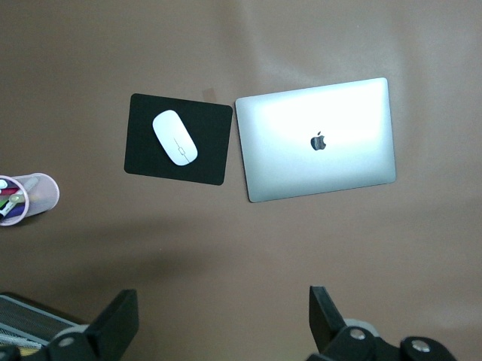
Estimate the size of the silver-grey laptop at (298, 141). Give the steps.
True span ≈ 30.2 cm
Opposite edges: (241, 150), (391, 129)
Span in pixels = √((391 - 241)² + (150 - 129)²) = 151 px
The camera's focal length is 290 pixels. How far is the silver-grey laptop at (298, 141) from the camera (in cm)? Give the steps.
Depth = focal length · true span / span in pixels = 290 · 30.2 / 151 = 58.0 cm
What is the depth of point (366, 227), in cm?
60.9
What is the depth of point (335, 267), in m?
0.618
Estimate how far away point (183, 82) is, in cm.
57.9
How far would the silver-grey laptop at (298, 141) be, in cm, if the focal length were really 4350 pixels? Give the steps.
Depth = focal length · true span / span in pixels = 4350 · 30.2 / 151 = 870.0 cm
